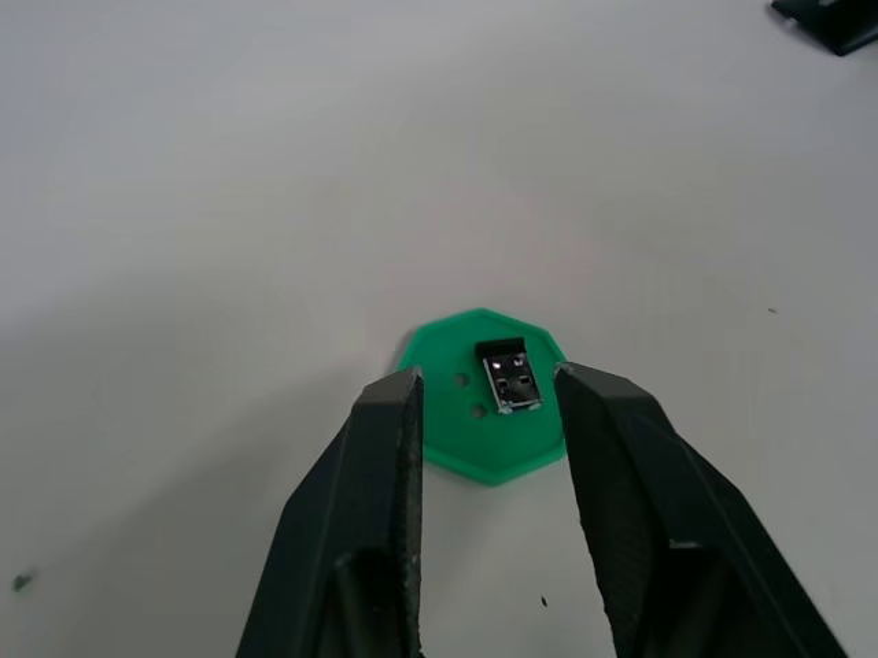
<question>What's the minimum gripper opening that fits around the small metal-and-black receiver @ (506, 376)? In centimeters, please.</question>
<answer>roughly 1.2 centimeters</answer>
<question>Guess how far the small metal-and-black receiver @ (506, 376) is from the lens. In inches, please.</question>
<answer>Around 5.5 inches.</answer>
